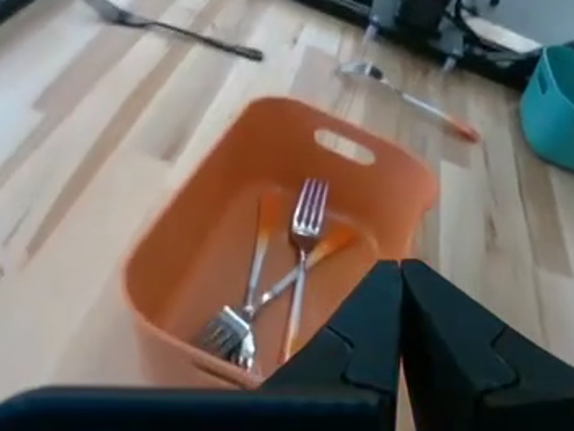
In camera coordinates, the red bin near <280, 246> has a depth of 38.4 cm.
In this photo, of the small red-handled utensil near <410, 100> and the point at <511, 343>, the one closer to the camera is the point at <511, 343>.
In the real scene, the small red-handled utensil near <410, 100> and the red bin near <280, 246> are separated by 26.7 cm, point to point.
